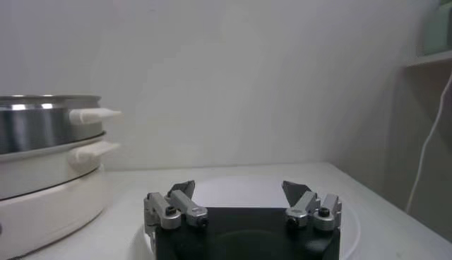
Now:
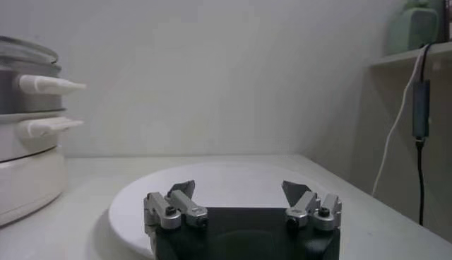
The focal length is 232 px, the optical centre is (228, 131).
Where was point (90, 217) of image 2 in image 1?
[128, 232]
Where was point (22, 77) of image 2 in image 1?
[70, 112]
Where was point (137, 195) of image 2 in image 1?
hidden
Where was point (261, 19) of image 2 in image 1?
[282, 30]
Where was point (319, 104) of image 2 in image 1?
[347, 111]
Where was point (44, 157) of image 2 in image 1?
[90, 177]
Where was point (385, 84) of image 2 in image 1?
[420, 86]
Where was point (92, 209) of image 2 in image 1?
[130, 224]
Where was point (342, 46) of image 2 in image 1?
[370, 51]
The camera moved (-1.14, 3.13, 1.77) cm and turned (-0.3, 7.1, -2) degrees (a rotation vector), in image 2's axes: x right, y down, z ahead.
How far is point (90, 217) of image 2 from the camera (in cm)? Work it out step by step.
In image 1: (128, 232)
Lens distortion: small
Without the rotation = (128, 232) rotated by (0.3, -7.1, 2) degrees = (88, 233)
Shift in y = 233 - 217 = 16 px
Pixels from centre = 233 - 131 = 102 px
Depth = (focal length * move down - pixels from centre * move ahead) / shift = (232 * 3.13 - 102 * 1.77) / 16 = (726.16 - 180.54) / 16 = 545.62 / 16 = 34.1 cm
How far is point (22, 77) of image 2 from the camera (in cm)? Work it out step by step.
In image 1: (70, 112)
Lens distortion: small
Without the rotation = (70, 112) rotated by (0.3, -7.1, 2) degrees = (25, 102)
Shift in y = 102 - 77 = 25 px
Pixels from centre = 102 - 131 = -29 px
Depth = (focal length * move down - pixels from centre * move ahead) / shift = (232 * 3.13 - (-29) * 1.77) / 25 = (726.16 - (-51.33)) / 25 = 777.49 / 25 = 31.1 cm
